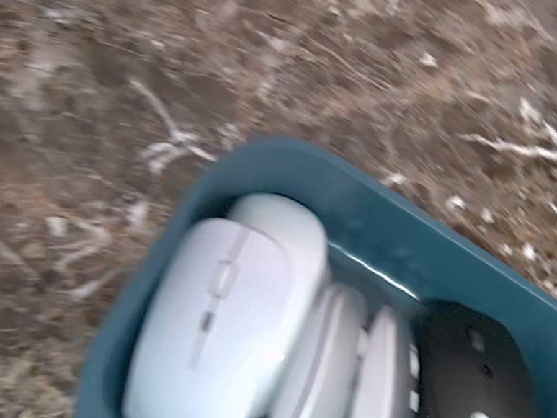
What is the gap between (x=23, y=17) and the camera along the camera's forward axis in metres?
0.29

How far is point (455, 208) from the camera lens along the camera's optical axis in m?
0.31

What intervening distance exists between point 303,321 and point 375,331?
0.04 metres

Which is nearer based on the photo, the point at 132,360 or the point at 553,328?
the point at 132,360

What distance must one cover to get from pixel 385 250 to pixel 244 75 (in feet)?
0.45

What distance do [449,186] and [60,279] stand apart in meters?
0.24

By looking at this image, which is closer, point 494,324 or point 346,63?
point 494,324

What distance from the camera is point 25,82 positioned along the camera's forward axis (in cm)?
28.3

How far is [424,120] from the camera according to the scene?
32.4cm

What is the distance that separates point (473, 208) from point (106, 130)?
233mm

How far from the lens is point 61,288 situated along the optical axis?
0.26 meters

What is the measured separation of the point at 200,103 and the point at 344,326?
152 mm

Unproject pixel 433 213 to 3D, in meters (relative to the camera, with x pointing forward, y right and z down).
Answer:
(0.309, 0.103, 0.003)

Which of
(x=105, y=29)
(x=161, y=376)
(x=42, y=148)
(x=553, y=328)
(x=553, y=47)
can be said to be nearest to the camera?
(x=161, y=376)

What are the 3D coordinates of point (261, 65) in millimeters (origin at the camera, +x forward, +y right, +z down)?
(312, -9, -88)

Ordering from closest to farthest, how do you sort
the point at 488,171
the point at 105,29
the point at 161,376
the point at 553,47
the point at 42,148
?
the point at 161,376
the point at 42,148
the point at 105,29
the point at 488,171
the point at 553,47

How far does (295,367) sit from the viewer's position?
227 mm

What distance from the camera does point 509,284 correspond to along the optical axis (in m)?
0.23

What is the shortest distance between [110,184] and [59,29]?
9.4 cm

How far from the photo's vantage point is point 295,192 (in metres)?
0.26

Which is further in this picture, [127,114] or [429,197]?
[429,197]

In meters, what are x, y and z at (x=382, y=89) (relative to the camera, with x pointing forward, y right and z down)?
(0.324, 0.073, -0.078)

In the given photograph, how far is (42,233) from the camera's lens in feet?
0.87
